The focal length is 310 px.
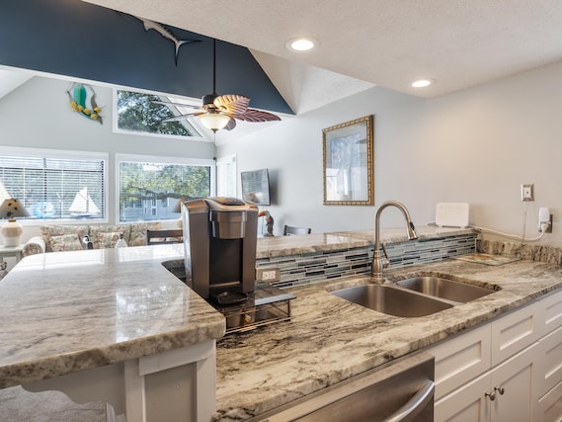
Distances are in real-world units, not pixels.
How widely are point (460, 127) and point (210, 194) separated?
5037 millimetres

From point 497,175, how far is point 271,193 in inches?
120

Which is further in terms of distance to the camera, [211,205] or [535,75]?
[535,75]

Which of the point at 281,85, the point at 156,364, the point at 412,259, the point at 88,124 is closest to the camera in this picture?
the point at 156,364

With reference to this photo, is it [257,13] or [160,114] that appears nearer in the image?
[257,13]

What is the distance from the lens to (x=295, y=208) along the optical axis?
4.36 m

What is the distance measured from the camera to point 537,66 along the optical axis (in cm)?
200

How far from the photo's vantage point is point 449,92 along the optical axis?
244 cm

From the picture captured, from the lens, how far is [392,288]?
1483mm

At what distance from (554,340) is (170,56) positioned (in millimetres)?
3881

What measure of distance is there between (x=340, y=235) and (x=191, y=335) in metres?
1.40

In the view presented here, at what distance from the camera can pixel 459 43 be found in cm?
166

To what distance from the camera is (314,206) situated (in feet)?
13.1

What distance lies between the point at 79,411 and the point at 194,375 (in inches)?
80.4

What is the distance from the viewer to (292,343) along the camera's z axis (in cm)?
86

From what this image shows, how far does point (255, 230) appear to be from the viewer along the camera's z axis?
3.55 feet

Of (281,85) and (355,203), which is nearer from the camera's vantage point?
(355,203)

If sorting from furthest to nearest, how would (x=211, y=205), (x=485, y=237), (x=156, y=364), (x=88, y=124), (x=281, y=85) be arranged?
(x=88, y=124), (x=281, y=85), (x=485, y=237), (x=211, y=205), (x=156, y=364)

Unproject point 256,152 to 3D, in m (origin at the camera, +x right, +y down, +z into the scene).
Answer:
(-0.41, -0.96, 5.17)

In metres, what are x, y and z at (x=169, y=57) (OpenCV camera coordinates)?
(-1.21, -1.66, 3.38)

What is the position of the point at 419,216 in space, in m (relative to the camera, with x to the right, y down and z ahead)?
(1.20, 0.05, 2.75)

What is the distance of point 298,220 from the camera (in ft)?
14.1

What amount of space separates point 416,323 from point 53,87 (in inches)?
237
